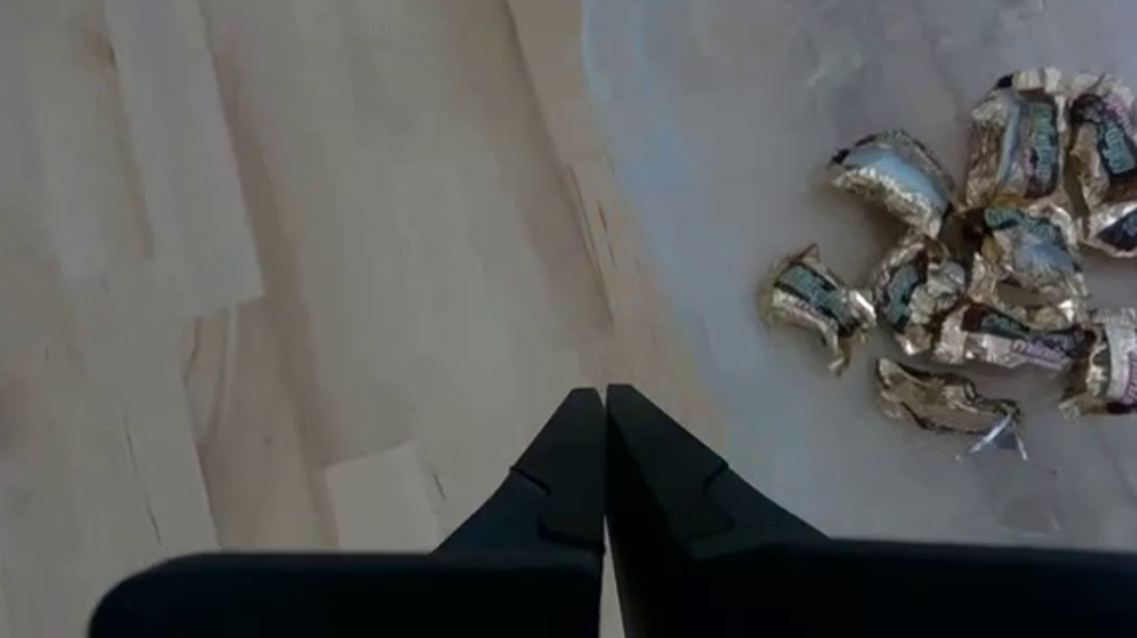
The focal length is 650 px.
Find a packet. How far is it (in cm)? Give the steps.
Pixel: (808, 300)
Edges: (772, 268), (862, 338)
Size in pixels = √((862 - 772)² + (338 - 268)²) = 114 px
Real size ≈ 4.3 cm
Distance from the camera = focal length × real size / size in pixels = 650 × 4.3 / 114 = 24.5 cm
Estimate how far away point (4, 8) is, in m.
0.319
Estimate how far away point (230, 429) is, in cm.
27.8
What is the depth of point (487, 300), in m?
0.274
